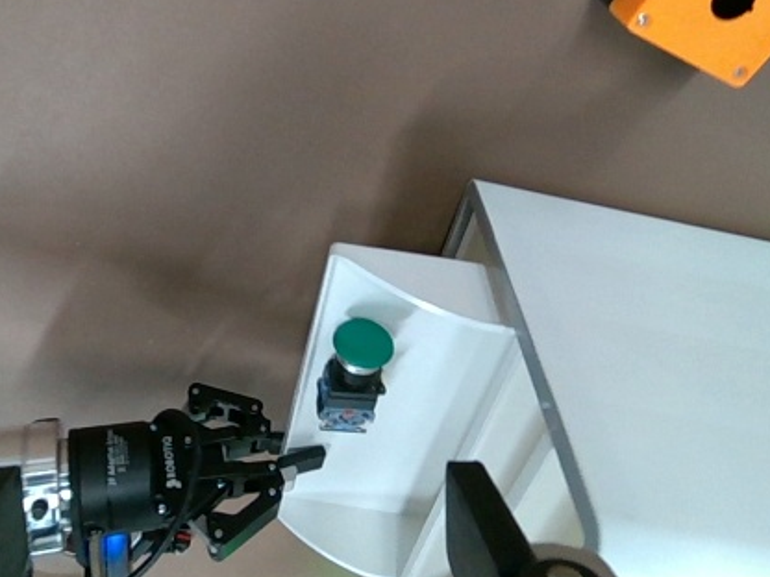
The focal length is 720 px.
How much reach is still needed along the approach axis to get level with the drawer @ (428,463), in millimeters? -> 354mm.
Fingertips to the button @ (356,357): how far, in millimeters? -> 284mm.
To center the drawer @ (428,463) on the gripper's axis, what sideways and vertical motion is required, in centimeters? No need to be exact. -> Right 12cm / down 17cm.
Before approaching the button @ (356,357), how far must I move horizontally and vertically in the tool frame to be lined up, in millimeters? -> Right 59mm / down 60mm.
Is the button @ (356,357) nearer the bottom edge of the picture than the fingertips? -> No.
